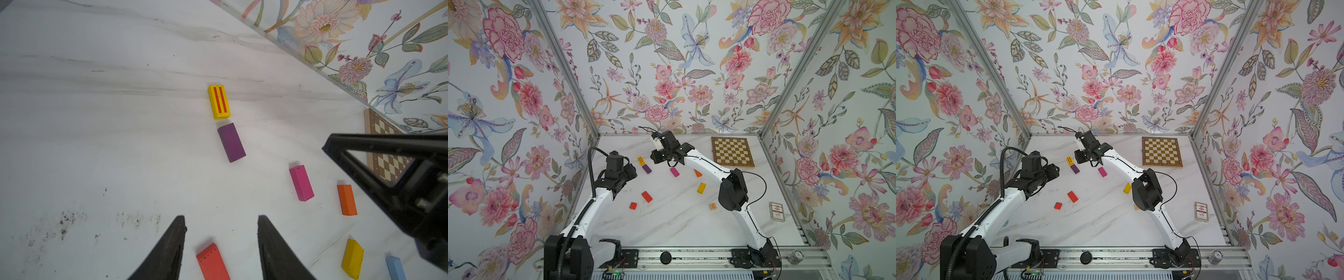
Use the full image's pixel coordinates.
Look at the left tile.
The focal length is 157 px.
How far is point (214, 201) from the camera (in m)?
0.247
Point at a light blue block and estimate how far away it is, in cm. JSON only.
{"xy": [395, 267], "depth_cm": 35.1}
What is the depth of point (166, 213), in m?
0.217
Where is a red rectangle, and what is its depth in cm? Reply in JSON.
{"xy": [212, 262], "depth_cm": 21.1}
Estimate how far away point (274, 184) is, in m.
0.297
